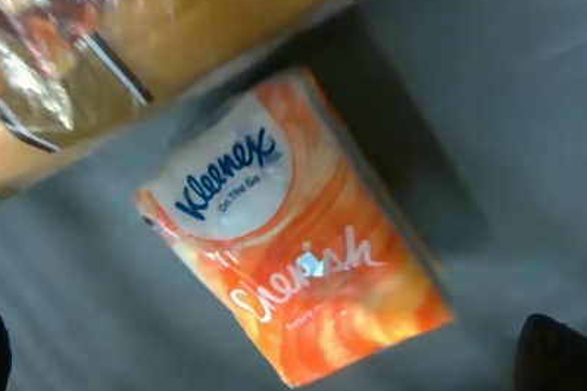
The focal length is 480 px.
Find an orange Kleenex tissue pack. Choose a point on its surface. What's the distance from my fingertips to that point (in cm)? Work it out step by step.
Where the fingertips would meet: pixel (250, 342), depth ≈ 9.5 cm
Orange Kleenex tissue pack: pixel (290, 253), depth ≈ 12.0 cm
Ahead = object depth − fingertip depth = 12.0 − 9.5 = 2.5 cm
Right of the fingertips ≈ 1.0 cm
Down from the fingertips ≈ -1.4 cm
Straight-line distance = √(ahead² + right² + down²) = √(2.5² + 1.0² + (-1.4)²) = 3.0 cm
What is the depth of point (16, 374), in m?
0.19
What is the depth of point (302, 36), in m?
0.13
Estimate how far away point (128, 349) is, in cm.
17.6
